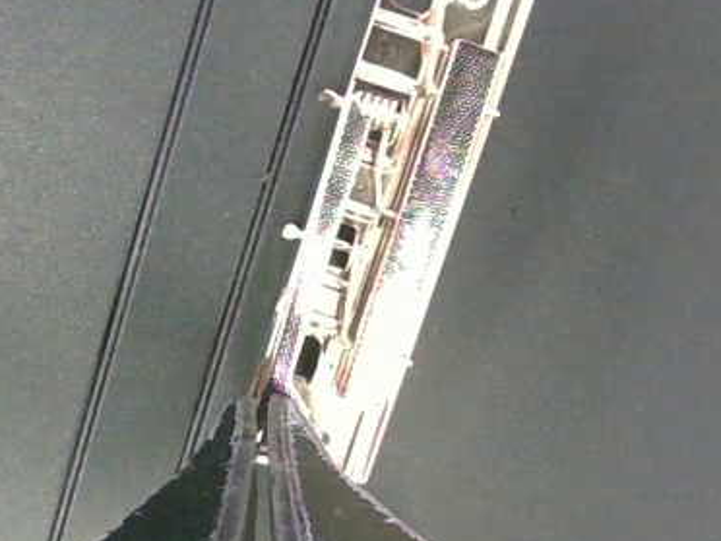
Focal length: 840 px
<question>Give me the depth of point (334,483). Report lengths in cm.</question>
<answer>approx. 10.2 centimetres</answer>
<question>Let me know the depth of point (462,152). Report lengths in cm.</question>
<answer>approx. 15.8 centimetres</answer>
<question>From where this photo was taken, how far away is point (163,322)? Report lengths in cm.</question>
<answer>approx. 15.3 centimetres</answer>
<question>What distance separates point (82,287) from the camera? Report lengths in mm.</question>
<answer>approx. 149 millimetres</answer>
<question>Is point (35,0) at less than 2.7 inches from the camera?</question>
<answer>nope</answer>
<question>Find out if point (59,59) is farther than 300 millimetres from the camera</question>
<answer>nope</answer>
